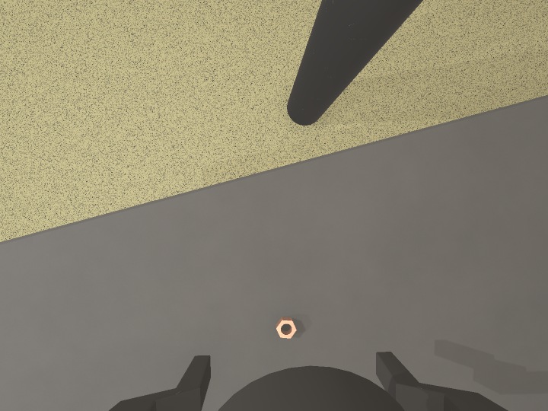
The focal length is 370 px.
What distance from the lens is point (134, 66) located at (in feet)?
2.996

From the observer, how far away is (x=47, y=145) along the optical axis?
0.915 meters

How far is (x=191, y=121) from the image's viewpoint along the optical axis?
3.036 ft

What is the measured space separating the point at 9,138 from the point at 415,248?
100.2 centimetres

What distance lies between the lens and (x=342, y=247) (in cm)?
27.4

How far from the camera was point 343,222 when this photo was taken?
273 mm

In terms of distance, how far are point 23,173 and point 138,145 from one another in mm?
286

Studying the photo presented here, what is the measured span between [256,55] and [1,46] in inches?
24.16

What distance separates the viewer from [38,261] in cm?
26.6

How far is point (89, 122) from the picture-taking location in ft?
3.005

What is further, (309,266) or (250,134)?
(250,134)

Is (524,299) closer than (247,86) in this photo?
Yes

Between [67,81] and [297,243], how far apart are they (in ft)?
2.905

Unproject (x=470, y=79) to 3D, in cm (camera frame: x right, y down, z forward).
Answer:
(49.9, -32.0, 94.7)

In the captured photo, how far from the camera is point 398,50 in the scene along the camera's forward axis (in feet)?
3.070

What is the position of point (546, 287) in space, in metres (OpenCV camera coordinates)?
(0.205, 0.062, 0.282)
